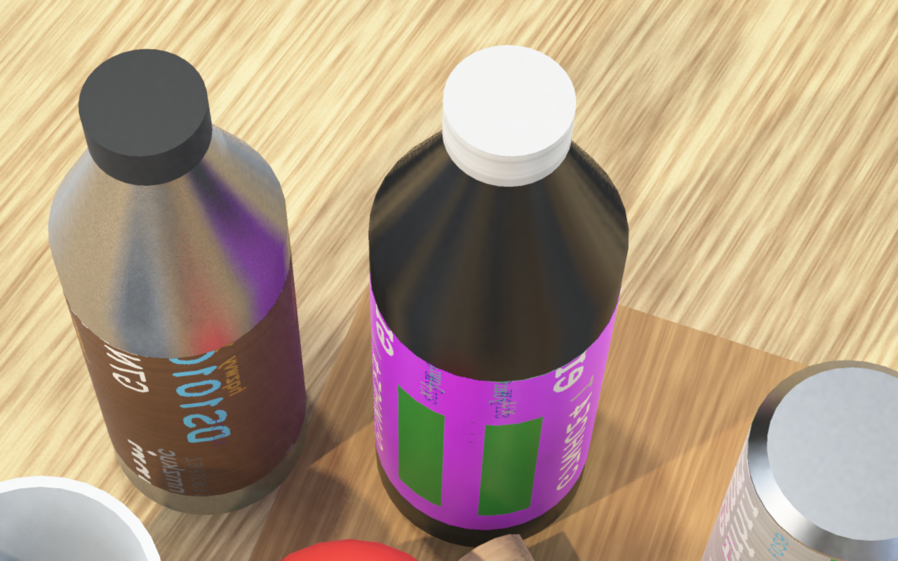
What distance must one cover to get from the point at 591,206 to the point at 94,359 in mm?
146

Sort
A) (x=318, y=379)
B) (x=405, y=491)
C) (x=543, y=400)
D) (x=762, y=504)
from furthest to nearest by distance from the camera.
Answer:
(x=318, y=379) → (x=405, y=491) → (x=543, y=400) → (x=762, y=504)

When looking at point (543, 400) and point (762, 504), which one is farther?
point (543, 400)

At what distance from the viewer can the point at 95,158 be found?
1.535 ft

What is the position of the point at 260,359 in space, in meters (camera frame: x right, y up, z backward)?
(-0.051, -0.021, -0.535)

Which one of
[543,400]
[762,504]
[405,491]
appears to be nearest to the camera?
[762,504]

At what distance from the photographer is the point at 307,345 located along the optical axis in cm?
63.6

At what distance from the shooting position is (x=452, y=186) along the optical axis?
465mm

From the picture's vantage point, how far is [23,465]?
24.17 inches

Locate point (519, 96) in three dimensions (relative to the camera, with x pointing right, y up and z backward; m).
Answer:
(0.016, 0.042, -0.449)

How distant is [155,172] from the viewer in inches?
18.21

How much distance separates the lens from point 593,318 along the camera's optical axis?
49.2 cm

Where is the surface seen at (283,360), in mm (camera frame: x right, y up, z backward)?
(-46, -22, -551)

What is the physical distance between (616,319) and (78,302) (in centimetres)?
20.2

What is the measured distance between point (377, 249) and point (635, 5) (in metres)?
0.242

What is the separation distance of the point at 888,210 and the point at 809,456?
21.0 cm

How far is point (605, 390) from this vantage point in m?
0.630

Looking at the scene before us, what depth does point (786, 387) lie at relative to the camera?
0.484m

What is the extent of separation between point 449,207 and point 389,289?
34mm

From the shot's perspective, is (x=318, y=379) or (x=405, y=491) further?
(x=318, y=379)

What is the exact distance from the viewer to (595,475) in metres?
0.616
